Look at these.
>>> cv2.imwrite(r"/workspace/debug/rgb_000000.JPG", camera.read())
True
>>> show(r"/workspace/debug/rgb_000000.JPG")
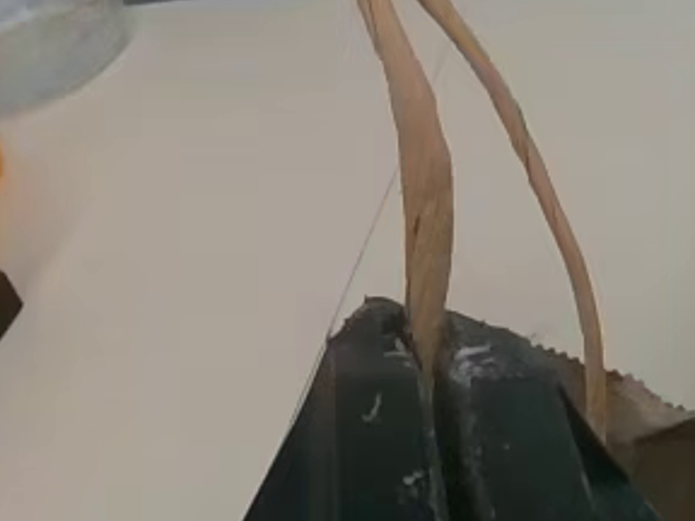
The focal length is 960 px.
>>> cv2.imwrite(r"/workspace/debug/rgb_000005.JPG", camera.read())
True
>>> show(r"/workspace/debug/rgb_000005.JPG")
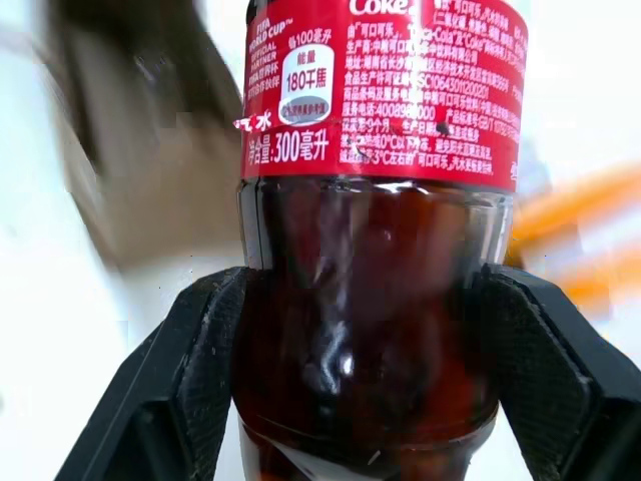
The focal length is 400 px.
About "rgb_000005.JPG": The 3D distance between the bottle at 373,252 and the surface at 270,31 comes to 50 millimetres.
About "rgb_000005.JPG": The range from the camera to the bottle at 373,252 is 76 millimetres.
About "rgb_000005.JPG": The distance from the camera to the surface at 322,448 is 75 millimetres.
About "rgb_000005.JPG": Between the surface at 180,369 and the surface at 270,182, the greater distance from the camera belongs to the surface at 270,182.
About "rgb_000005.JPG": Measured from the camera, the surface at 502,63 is 79 millimetres away.
